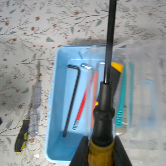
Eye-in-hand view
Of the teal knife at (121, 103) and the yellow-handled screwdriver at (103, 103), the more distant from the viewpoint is the teal knife.
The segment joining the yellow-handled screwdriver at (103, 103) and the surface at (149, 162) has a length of 0.319 m.
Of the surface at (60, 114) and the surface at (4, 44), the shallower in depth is the surface at (60, 114).
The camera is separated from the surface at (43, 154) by 0.345 m.
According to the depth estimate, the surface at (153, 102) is 0.294 m from the camera.
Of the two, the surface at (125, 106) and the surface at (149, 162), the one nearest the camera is the surface at (125, 106).
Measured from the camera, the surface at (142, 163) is 0.278 m away.
